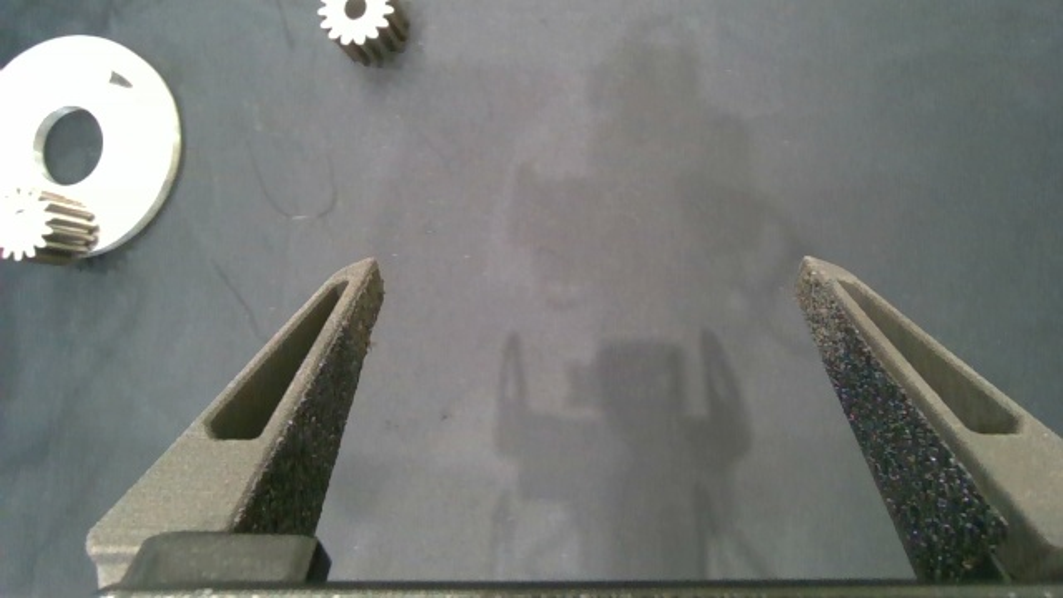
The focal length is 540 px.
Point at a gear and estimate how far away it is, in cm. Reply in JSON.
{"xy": [374, 35], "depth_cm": 28.9}
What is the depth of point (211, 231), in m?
0.319
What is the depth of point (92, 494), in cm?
31.8
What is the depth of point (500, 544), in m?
0.284
